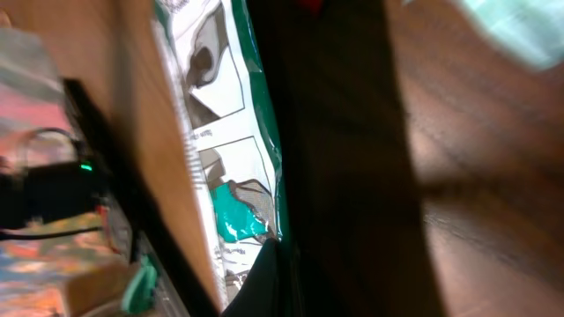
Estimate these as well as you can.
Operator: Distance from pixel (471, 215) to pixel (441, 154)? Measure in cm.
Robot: approximately 2.1 cm
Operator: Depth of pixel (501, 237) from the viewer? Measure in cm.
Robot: approximately 8.6 cm
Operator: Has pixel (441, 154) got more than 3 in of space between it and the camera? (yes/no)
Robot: yes
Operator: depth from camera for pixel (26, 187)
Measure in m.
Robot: approximately 0.270 m
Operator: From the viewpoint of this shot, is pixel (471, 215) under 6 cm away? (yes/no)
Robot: no
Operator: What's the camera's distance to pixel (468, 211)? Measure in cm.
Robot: approximately 9.1 cm
